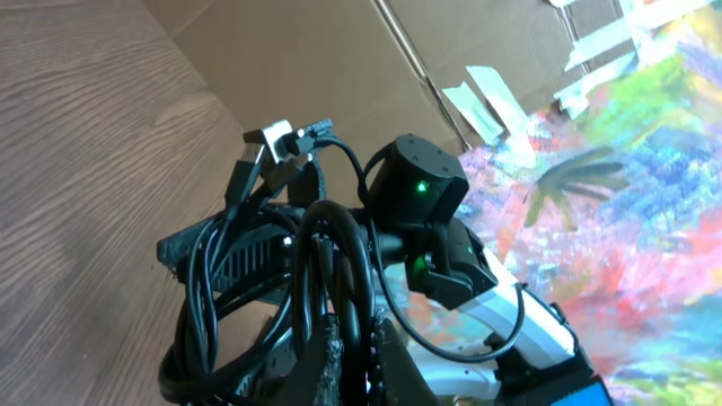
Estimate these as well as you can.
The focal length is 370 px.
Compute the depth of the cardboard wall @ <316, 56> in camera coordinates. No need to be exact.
82 centimetres
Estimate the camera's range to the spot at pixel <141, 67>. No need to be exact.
66 centimetres
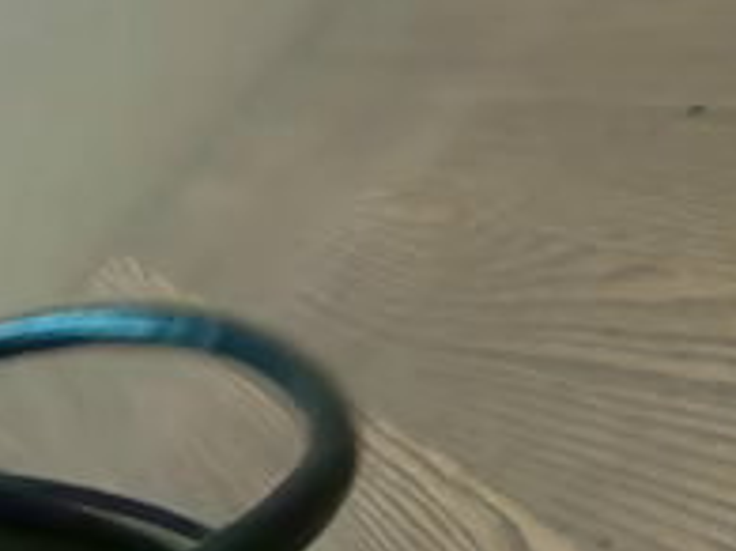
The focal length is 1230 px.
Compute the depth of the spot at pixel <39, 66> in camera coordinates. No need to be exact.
104 centimetres
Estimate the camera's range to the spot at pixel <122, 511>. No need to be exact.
71 centimetres
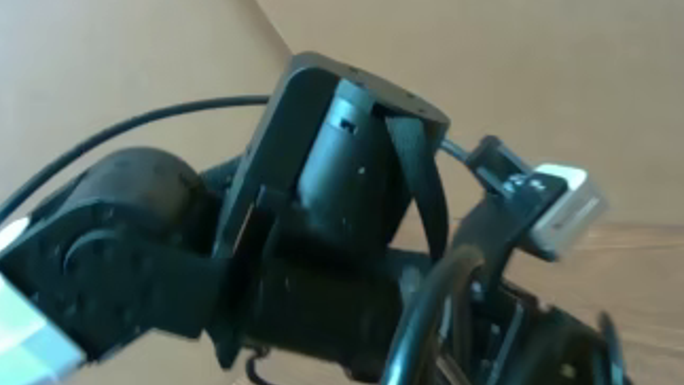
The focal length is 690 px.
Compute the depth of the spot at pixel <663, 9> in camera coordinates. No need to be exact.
59 centimetres
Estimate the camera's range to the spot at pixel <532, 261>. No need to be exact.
86 centimetres
